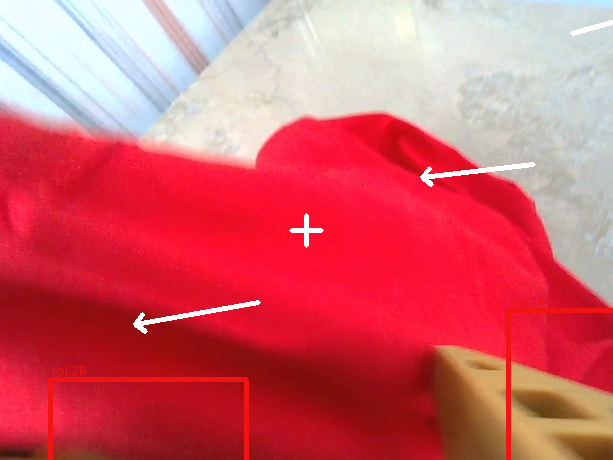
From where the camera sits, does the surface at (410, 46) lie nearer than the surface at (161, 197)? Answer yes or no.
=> No
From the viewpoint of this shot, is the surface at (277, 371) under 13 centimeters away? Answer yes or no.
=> Yes
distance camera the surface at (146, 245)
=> About 9.9 centimeters
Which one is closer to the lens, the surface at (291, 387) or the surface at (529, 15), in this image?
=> The surface at (291, 387)
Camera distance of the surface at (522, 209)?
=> About 31.6 centimeters
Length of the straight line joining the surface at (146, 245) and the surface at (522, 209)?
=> About 31.4 centimeters
